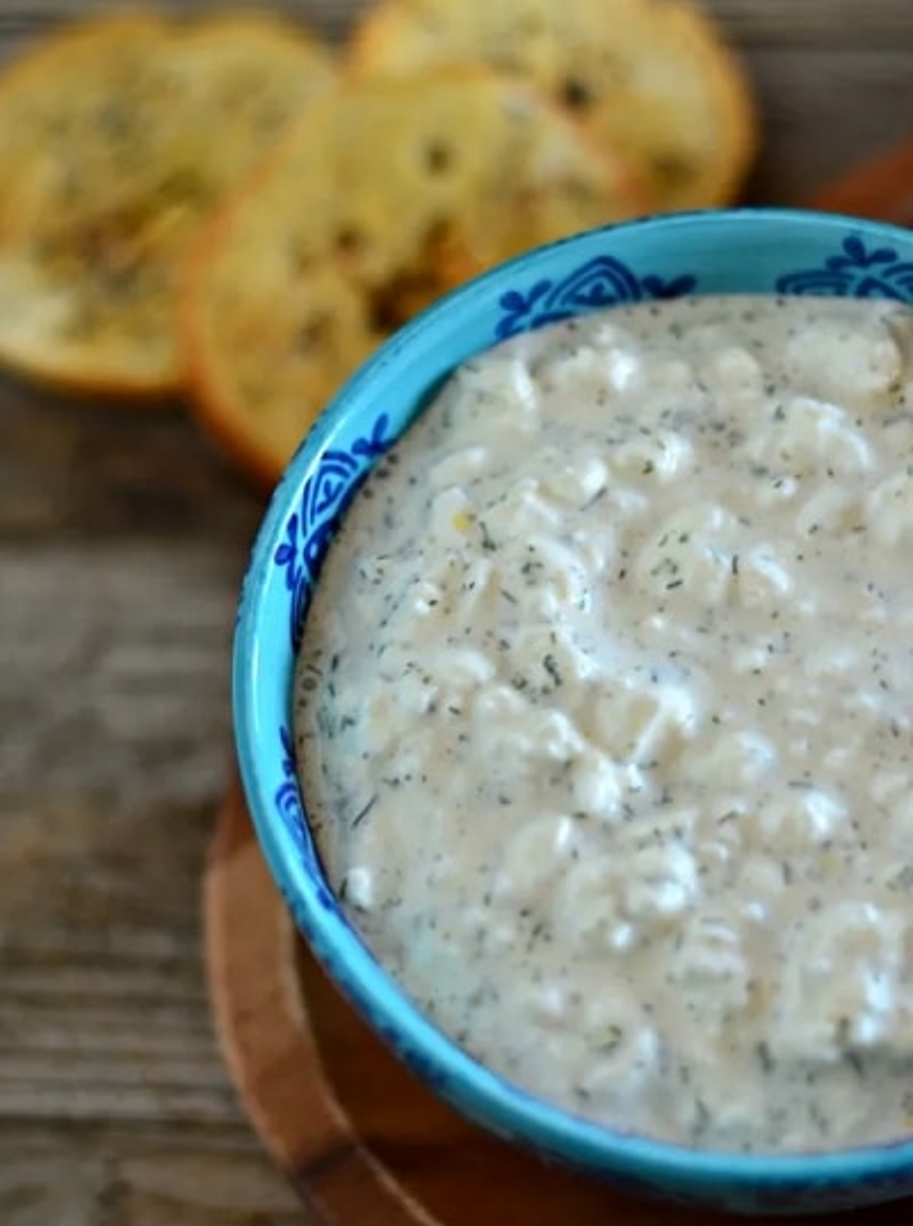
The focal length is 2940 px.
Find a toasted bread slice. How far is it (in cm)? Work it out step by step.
Pixel: (375, 238)
Edges: (192, 375), (548, 106)
Size in pixels = sqrt((548 - 192)**2 + (375 - 106)**2) = 446 px
True size ~ 5.8 cm
Depth = focal length * true size / size in pixels = 2940 * 5.8 / 446 = 38.2 cm
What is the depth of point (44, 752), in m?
0.372
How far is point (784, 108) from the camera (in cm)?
40.3
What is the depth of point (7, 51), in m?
0.417
